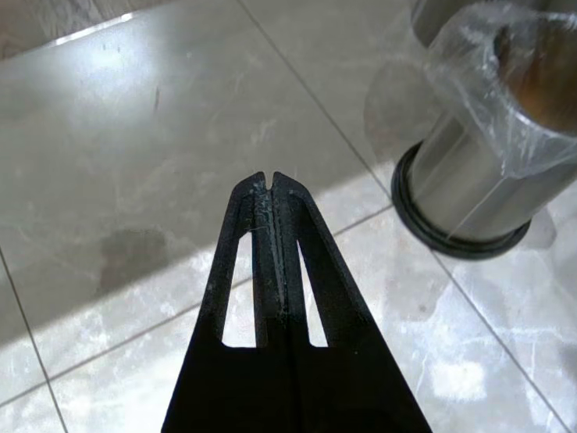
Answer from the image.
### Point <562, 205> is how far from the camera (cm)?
91.6 cm.

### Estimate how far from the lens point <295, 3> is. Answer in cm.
108.7 cm.

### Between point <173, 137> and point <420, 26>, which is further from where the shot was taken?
Point <420, 26>.

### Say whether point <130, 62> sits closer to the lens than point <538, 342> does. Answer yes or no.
No.

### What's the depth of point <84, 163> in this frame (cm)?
84.1 cm.

